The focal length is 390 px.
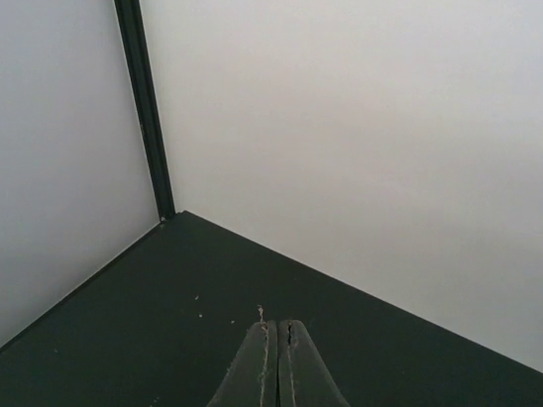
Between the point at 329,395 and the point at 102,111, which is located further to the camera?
the point at 102,111

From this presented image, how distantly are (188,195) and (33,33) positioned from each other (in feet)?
1.389

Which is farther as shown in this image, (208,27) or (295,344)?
(208,27)

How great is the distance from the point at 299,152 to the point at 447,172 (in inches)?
8.78

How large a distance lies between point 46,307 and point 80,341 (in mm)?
148

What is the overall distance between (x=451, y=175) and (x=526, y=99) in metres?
0.126

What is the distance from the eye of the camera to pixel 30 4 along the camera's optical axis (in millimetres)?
527

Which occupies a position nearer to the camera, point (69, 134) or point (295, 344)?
point (295, 344)

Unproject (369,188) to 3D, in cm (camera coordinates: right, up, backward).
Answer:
(14.9, 2.3, -59.5)

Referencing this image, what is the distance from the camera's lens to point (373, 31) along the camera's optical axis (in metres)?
0.469

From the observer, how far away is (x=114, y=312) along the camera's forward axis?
0.680 metres

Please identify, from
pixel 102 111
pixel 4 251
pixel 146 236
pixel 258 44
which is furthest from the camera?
pixel 146 236

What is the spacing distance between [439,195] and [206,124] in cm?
41.3

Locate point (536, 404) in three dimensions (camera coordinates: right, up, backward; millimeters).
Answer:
(390, -296, -568)

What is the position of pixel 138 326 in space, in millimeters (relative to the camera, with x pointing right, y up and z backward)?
(-229, -211, -659)

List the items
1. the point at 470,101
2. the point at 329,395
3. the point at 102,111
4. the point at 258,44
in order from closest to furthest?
the point at 329,395 → the point at 470,101 → the point at 258,44 → the point at 102,111

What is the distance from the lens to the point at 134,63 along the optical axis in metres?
0.689

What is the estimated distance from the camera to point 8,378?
1.910 ft

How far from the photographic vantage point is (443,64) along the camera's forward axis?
44.7 centimetres

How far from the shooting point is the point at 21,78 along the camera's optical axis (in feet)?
1.799

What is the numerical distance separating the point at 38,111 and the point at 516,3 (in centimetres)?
63.5

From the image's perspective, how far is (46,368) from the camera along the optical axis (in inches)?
23.42

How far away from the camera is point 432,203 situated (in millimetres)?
550
